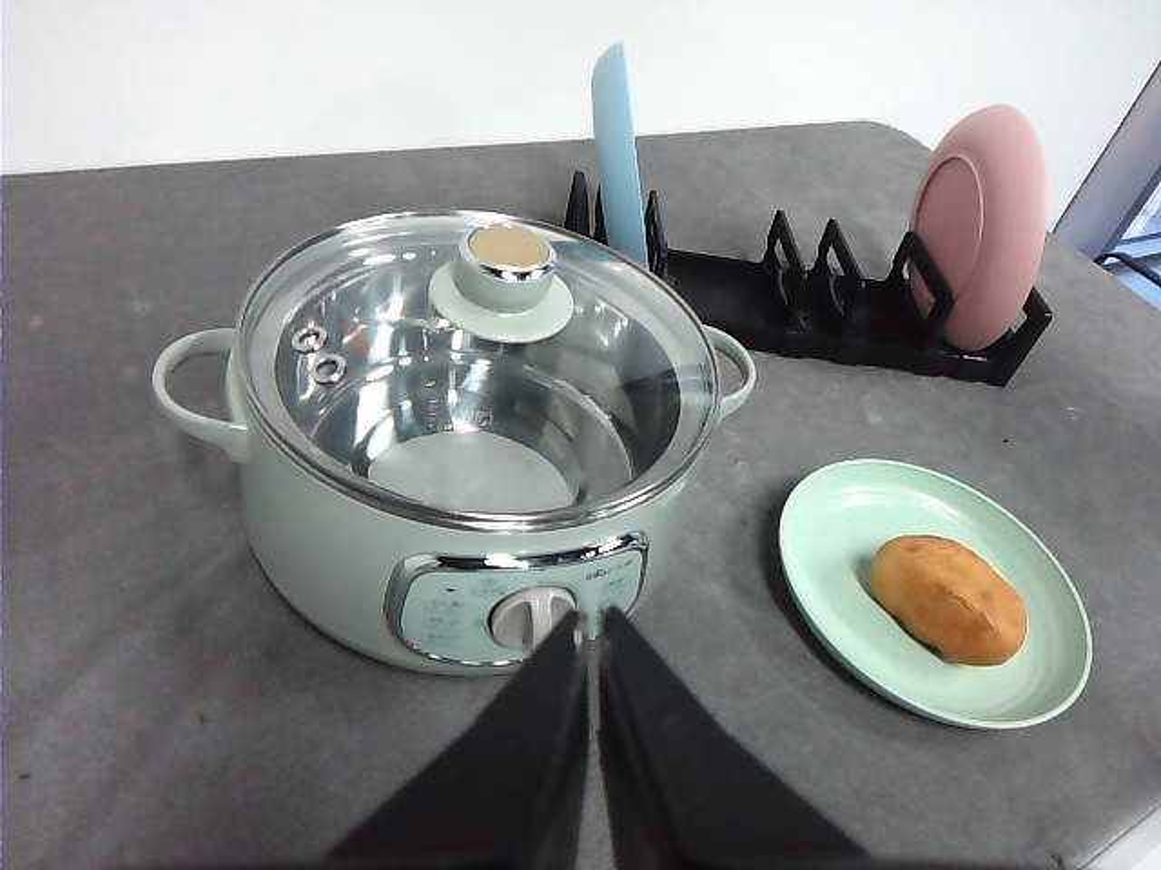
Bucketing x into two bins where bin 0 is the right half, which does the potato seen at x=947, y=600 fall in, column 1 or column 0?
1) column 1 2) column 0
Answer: 2)
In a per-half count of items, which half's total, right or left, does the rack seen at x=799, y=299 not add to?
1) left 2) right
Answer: 1)
